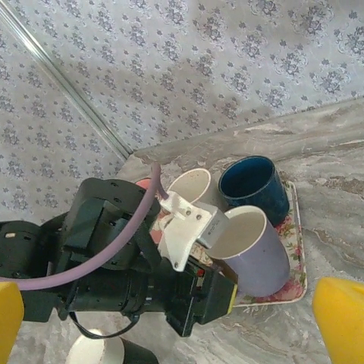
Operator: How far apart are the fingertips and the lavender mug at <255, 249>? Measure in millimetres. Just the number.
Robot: 254
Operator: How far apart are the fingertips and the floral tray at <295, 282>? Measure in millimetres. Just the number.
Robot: 346
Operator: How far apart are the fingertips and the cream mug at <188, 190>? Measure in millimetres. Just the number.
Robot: 441
